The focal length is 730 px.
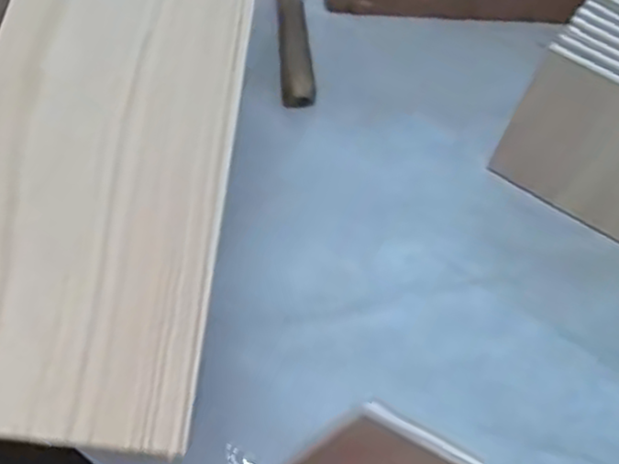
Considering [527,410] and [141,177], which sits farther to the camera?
[527,410]

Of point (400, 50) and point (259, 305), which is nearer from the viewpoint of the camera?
point (259, 305)

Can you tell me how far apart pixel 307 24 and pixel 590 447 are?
1.218 feet

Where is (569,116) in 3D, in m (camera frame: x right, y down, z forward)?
(0.165, -0.074, 0.476)

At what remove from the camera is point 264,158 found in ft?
1.752

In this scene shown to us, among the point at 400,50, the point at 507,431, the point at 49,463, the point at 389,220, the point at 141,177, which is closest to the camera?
the point at 141,177

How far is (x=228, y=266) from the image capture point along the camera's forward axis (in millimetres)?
484

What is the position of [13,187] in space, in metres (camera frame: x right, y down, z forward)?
(-0.165, -0.025, 0.397)

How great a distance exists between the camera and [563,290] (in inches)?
19.69

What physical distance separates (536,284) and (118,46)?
31.6 cm

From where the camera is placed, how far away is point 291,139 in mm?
547

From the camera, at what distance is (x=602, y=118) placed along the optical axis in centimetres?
46.9

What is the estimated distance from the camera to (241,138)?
21.17 inches

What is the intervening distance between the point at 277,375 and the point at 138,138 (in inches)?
6.71

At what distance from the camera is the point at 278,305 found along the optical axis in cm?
48.0

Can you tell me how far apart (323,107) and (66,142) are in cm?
21.5

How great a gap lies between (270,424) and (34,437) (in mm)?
154

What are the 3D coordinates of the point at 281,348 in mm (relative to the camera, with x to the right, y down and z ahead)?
(-18, 74, 469)

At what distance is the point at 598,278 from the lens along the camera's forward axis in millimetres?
504

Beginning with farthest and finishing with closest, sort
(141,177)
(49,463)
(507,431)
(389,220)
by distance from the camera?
(49,463) > (389,220) > (507,431) > (141,177)

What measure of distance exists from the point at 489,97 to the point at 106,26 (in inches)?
11.40

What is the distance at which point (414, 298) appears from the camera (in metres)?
0.496
